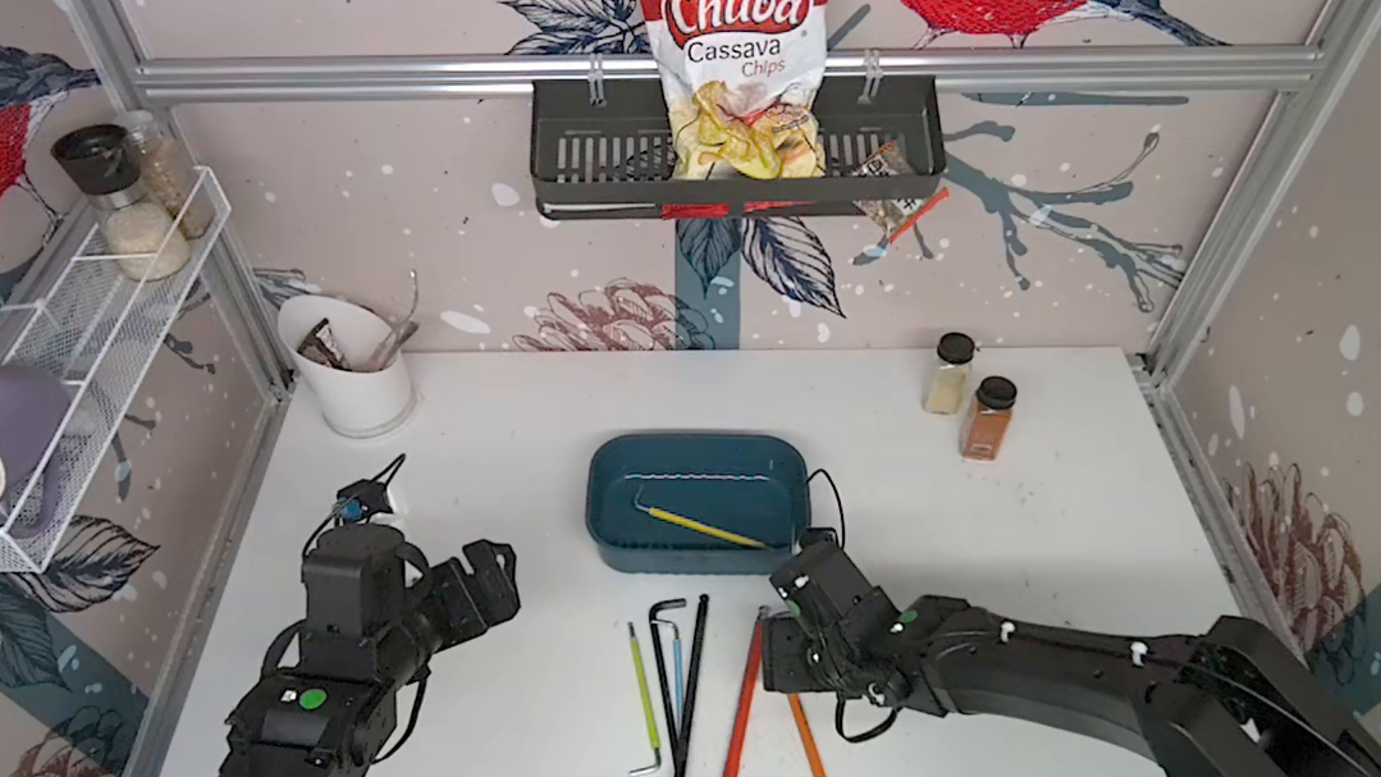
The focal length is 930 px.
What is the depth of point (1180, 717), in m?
0.480
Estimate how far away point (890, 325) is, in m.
1.245
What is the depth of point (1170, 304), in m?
1.205
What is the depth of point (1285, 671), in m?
0.498
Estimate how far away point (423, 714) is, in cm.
70.0
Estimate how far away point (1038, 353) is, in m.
1.252
